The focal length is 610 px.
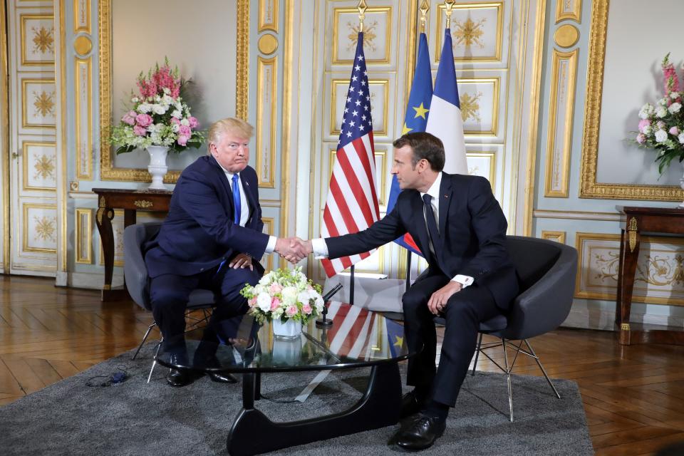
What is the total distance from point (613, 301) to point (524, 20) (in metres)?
2.16

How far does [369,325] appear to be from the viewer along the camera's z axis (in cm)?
257

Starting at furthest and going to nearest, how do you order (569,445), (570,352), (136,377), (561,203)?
(561,203), (570,352), (136,377), (569,445)

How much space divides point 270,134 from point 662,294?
10.5 ft

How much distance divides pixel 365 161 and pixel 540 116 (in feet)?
4.36

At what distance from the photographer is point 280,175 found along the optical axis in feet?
16.2

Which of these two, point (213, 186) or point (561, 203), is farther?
point (561, 203)

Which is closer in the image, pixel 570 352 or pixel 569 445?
pixel 569 445

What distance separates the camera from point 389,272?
4984 millimetres

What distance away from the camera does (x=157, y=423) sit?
2.46 metres

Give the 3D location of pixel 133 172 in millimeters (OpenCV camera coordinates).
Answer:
(-1799, -483, 5230)

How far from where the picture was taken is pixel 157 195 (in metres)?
4.65

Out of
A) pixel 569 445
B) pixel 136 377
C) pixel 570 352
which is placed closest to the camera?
pixel 569 445

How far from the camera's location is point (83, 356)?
3.38 m

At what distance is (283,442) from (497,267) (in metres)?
1.20

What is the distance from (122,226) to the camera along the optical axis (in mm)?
5312

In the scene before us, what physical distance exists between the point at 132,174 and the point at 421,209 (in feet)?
10.7

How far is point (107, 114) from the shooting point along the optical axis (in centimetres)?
527

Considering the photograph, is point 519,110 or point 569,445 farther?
point 519,110

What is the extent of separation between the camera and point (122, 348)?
3561 mm

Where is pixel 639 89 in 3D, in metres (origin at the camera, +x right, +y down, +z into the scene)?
(2.09, -0.97, 4.26)

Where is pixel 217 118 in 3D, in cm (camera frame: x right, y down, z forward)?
(-104, -92, 508)

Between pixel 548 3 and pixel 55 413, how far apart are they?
4.08 metres
